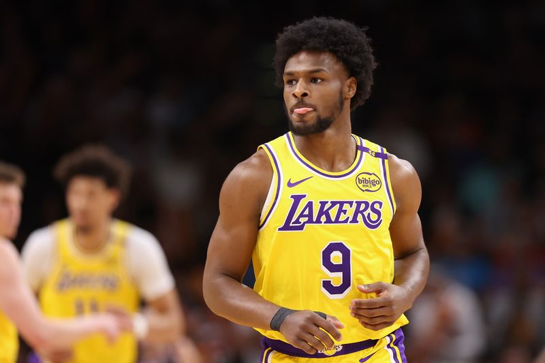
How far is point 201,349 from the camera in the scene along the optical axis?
18094mm

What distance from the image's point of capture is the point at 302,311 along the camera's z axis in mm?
7500

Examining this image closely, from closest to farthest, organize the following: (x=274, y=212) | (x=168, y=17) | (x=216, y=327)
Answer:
(x=274, y=212) < (x=216, y=327) < (x=168, y=17)

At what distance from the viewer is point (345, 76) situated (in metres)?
8.41

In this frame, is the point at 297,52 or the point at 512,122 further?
the point at 512,122

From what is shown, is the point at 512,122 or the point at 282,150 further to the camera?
the point at 512,122

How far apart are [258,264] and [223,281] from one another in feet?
1.28

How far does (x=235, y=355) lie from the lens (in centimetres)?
1809

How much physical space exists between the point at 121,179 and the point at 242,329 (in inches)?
153

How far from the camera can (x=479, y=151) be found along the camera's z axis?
22328mm

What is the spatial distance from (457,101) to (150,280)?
9324 mm

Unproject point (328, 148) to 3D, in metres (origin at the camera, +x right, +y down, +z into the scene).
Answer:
(0.27, -0.16, 8.55)

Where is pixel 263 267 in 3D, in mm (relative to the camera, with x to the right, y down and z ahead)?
(-39, 398, 8297)

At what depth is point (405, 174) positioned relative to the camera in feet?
28.9

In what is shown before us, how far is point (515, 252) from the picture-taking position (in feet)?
66.8

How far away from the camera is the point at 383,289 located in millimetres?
7898

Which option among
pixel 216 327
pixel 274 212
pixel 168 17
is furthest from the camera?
pixel 168 17

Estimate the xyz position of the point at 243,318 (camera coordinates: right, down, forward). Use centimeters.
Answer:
(-13, 60, 790)

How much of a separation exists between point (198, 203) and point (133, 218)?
1003 millimetres

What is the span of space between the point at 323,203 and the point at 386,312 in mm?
665

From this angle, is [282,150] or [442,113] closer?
[282,150]

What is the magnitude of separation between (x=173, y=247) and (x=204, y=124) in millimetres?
1764

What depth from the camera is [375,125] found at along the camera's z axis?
21984 millimetres
